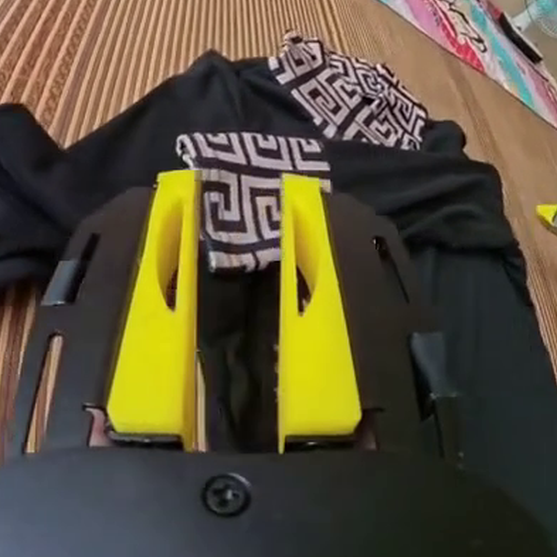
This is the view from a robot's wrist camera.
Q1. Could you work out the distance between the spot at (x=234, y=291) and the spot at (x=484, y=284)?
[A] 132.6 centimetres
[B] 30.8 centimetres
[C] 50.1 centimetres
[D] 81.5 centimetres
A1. B

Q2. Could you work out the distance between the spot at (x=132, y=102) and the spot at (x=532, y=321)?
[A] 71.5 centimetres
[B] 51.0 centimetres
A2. B

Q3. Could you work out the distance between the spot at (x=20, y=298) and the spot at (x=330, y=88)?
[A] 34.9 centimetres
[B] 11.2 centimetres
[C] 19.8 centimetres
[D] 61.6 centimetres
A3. A

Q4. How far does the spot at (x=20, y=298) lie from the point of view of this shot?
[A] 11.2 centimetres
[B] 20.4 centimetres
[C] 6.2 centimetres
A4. B

